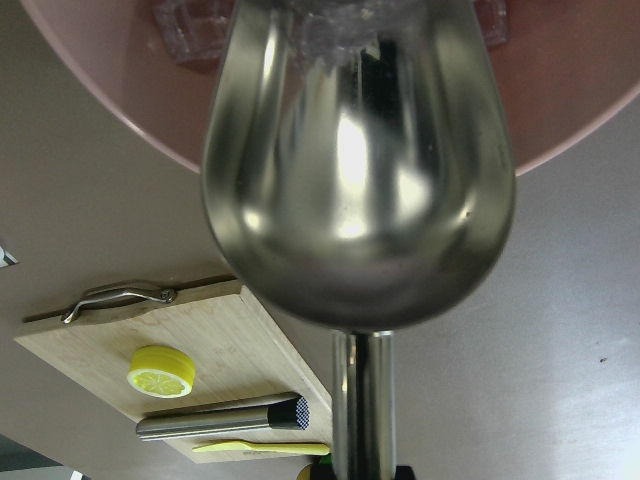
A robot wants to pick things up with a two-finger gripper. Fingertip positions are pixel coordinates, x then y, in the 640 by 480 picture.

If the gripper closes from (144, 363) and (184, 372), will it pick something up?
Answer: No

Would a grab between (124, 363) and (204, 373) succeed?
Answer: Yes

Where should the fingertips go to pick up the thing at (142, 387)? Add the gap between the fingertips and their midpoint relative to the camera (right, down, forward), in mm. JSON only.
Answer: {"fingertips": [[120, 357], [206, 377]], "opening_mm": 81, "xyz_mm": [-148, 123, 438]}

